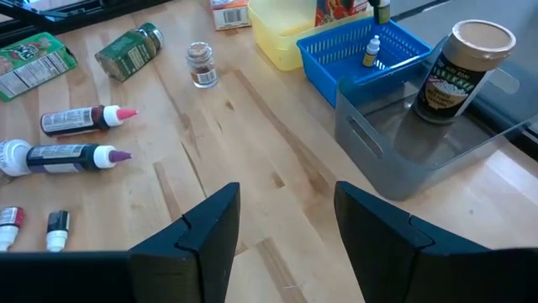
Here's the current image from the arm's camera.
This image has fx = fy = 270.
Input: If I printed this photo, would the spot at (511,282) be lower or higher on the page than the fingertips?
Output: lower
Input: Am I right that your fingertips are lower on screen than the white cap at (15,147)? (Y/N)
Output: Y
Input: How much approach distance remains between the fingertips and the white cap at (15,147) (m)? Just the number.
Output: 0.209
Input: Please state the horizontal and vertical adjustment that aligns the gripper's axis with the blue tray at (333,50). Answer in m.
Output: 0.091 to the right, 0.052 up
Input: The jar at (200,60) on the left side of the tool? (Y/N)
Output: Y
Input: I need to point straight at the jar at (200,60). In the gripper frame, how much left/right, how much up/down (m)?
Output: 0.106 to the left, 0.038 up
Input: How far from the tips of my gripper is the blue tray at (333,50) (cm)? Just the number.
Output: 36.6
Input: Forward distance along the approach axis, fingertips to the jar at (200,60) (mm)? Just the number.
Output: 314
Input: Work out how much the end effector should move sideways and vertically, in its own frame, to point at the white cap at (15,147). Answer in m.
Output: 0.313 to the left, 0.056 down
